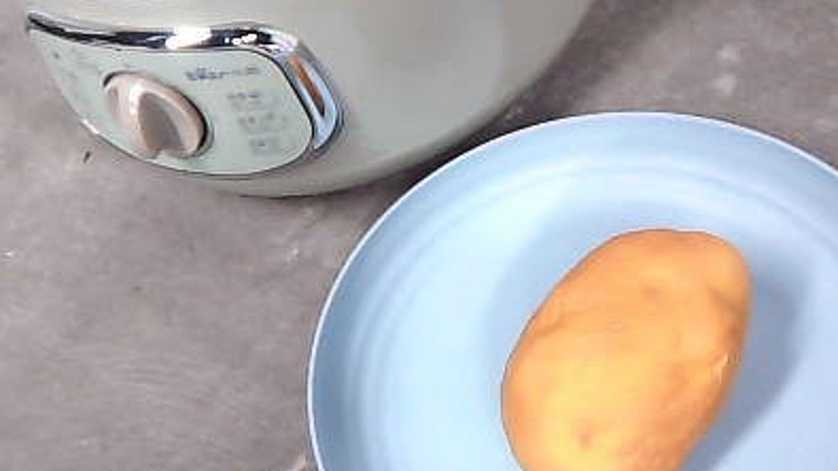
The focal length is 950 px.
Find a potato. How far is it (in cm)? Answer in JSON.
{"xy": [629, 363], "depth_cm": 27.2}
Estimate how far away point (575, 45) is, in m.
0.40
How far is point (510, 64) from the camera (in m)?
0.35
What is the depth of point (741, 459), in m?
0.30
